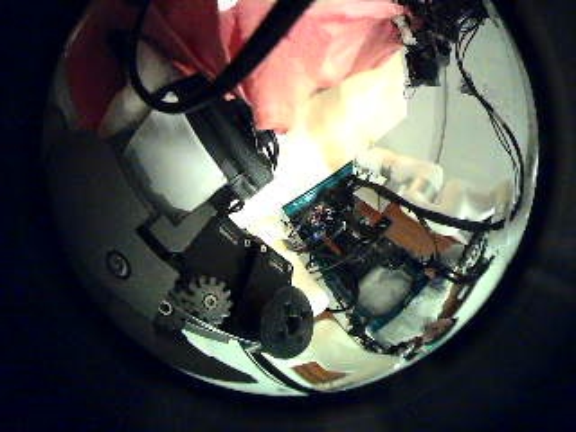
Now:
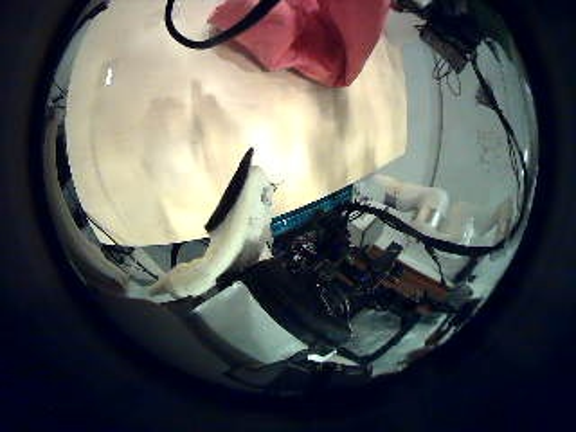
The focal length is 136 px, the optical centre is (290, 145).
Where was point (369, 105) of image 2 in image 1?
[355, 86]
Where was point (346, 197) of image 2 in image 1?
[347, 172]
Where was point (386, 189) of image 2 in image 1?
[382, 163]
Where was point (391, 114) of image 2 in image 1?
[384, 84]
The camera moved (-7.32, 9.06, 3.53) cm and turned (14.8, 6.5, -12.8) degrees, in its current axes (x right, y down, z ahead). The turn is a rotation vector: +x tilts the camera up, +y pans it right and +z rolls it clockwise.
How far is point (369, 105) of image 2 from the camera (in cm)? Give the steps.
In image 1: (355, 86)
Lens distortion: too large to triangulate
Depth by eye ~ 37.6 cm
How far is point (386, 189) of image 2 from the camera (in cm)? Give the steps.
In image 1: (382, 163)
Lens distortion: too large to triangulate
Depth by eye ~ 36.7 cm
